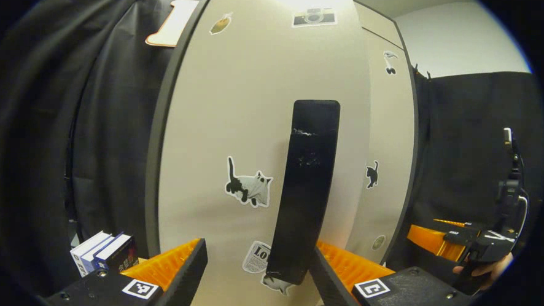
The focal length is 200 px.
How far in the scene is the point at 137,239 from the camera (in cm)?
53.1

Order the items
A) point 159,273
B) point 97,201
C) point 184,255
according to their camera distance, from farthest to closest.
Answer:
point 97,201
point 184,255
point 159,273

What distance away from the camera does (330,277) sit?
3.35 inches

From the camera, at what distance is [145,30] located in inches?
19.69

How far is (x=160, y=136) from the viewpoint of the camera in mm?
230

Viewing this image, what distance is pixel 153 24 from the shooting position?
504mm

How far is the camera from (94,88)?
0.428 metres

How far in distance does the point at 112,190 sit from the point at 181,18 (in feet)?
2.517

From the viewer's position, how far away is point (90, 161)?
1.466 feet

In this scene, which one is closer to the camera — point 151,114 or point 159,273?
point 159,273

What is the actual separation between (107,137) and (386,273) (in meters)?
0.756

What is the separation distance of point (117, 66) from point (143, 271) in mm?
762

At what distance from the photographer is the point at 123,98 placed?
1.655 ft

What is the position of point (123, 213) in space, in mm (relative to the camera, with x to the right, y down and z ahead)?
(-520, 244, 515)

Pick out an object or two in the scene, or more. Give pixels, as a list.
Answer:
- cat sticker (248,185)

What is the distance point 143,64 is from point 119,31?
25.5cm

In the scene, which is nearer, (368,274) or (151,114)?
(368,274)

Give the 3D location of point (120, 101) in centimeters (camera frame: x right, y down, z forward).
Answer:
(-51.2, -20.6, 50.0)
